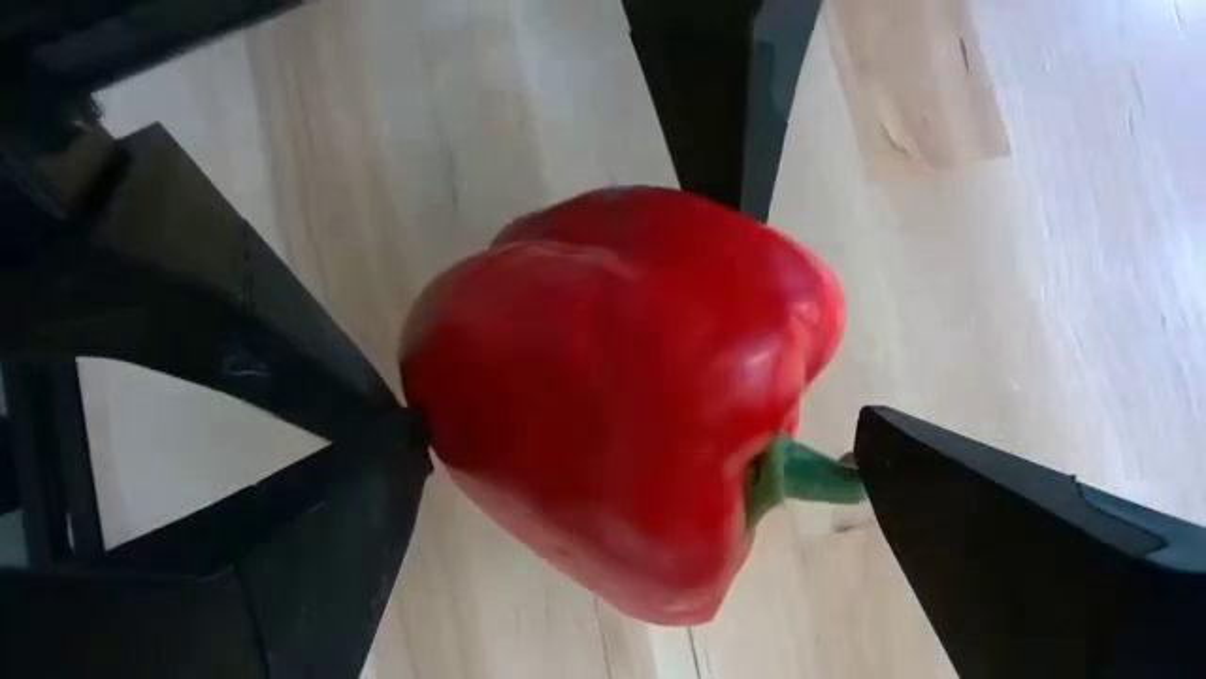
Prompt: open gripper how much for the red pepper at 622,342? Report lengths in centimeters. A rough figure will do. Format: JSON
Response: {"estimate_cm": 7}

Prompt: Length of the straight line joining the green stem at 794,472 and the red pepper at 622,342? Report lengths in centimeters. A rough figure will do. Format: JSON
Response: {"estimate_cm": 4}

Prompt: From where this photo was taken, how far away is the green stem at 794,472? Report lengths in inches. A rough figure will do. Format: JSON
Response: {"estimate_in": 4}

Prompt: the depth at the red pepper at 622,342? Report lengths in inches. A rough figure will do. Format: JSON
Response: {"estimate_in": 3}

